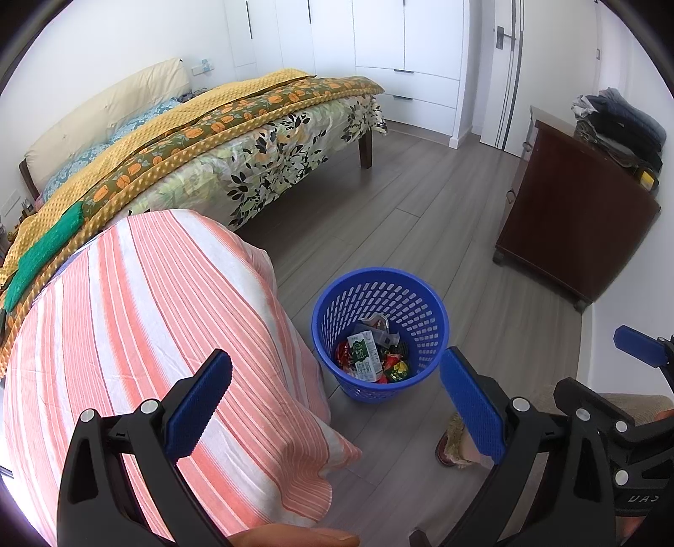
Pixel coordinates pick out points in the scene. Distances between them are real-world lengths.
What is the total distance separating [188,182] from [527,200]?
985 millimetres

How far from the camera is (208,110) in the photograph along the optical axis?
32.27 inches

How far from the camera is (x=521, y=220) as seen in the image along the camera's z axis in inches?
26.77

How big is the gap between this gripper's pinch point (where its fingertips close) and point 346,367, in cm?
51.3

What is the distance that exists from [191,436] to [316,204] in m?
1.119

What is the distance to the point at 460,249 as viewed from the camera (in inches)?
35.64

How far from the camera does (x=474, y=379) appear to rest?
83mm

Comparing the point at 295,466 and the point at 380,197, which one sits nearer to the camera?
the point at 295,466

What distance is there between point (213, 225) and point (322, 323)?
282mm

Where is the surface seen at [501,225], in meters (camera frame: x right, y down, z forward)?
(0.740, -0.257, 0.973)

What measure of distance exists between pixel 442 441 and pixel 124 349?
64.7 cm

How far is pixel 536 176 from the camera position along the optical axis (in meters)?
0.546

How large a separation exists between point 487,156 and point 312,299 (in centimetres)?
161.3

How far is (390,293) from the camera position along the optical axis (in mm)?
577

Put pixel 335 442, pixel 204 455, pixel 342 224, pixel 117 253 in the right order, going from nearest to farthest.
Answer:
pixel 204 455, pixel 335 442, pixel 117 253, pixel 342 224

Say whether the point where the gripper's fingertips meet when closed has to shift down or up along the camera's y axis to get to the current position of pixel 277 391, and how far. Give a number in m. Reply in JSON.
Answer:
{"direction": "down", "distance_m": 0.054}

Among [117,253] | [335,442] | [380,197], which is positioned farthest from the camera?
[380,197]

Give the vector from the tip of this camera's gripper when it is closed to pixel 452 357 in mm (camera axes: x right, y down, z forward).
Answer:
(50, -3, -31)

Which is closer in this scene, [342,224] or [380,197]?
[342,224]

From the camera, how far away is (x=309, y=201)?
3.718ft

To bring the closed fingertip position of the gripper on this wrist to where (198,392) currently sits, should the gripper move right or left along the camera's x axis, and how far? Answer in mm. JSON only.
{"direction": "left", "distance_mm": 50}

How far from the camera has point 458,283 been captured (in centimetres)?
81.1

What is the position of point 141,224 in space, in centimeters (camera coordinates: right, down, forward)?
(-34.9, -10.5, 35.9)

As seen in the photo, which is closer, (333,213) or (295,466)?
(295,466)

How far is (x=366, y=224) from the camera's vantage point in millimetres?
1013

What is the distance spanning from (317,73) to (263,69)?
69.4 cm

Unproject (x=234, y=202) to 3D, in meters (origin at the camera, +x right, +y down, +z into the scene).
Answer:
(-0.296, -0.233, 0.686)
